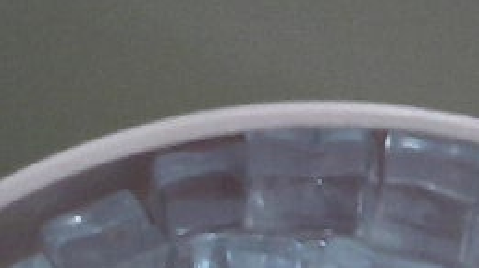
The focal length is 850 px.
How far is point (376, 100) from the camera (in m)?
0.224
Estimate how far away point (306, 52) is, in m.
0.223
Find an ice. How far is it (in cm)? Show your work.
Location: (311, 180)
Edge pixels: (248, 182), (372, 182)
Size in the image = 372 - 248 = 124 px
True size ≈ 2.5 cm
Distance from the camera = focal length × true size / size in the image = 850 × 2.5 / 124 = 17.1 cm
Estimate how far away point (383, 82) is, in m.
0.225
